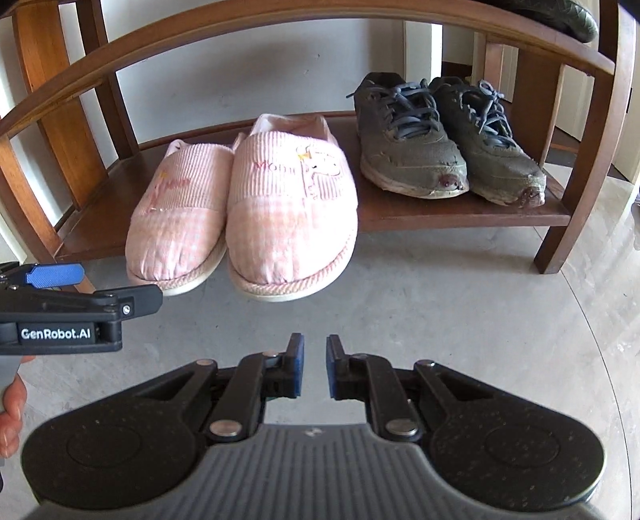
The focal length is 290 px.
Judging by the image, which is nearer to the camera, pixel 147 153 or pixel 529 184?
pixel 529 184

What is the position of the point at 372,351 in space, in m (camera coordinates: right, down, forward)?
(0.055, 0.079, 0.273)

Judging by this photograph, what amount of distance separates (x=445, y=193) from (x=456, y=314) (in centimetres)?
13.5

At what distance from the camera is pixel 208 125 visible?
1.764 feet

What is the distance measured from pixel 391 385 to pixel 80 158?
0.487 m

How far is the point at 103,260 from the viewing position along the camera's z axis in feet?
1.323

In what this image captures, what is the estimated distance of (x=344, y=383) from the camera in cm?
8.7

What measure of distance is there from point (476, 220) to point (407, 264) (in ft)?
0.363

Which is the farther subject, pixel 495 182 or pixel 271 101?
pixel 271 101

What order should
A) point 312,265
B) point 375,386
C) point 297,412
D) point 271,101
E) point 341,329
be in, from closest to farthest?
point 375,386 → point 312,265 → point 297,412 → point 341,329 → point 271,101

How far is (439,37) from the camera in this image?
385mm

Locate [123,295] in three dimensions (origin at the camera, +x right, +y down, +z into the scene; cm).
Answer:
(-10.2, 1.4, 13.6)

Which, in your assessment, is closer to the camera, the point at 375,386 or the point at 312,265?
the point at 375,386

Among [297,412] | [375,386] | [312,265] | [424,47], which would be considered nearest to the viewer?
[375,386]

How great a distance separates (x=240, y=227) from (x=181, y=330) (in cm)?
17.1

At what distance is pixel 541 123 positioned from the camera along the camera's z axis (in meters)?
0.277

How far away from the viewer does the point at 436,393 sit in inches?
2.69

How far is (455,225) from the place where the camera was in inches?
10.10

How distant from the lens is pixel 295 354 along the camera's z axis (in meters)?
0.098

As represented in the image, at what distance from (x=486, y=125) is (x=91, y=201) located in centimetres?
53.0

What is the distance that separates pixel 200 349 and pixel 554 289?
0.431m

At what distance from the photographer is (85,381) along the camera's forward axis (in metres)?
0.259

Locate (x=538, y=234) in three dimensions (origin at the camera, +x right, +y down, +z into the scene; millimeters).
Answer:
(346, -52, 365)
